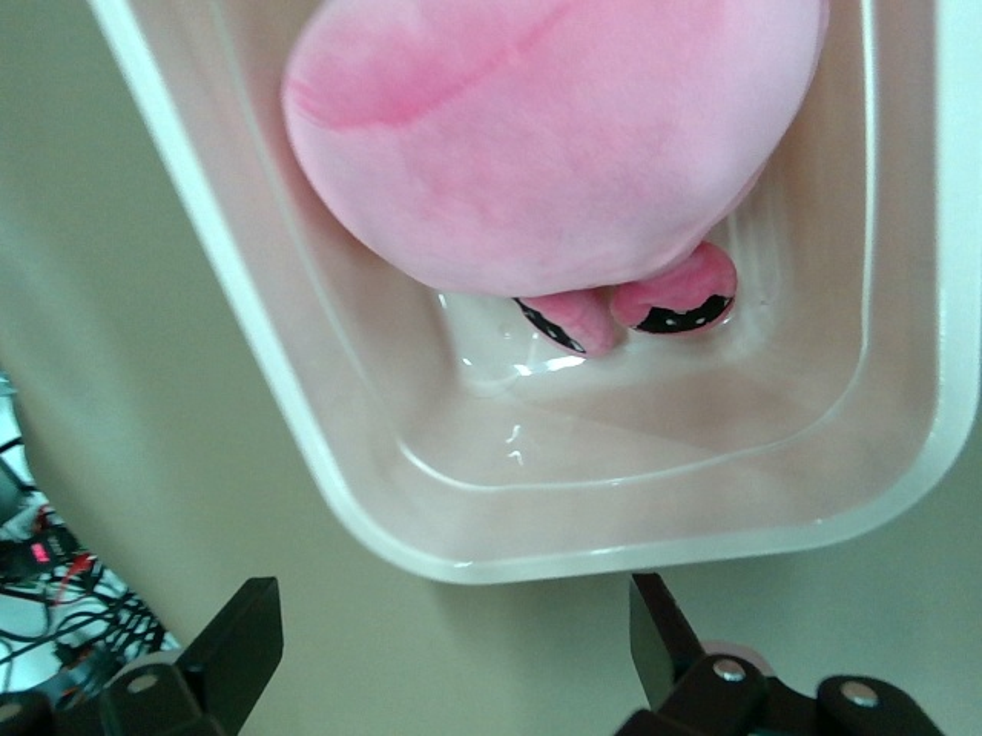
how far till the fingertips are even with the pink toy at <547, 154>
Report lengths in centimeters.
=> Approx. 1.7cm
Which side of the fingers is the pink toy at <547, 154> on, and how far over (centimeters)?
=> Right 2.6cm
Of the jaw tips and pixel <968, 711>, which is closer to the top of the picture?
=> The jaw tips
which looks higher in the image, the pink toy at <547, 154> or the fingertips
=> The pink toy at <547, 154>
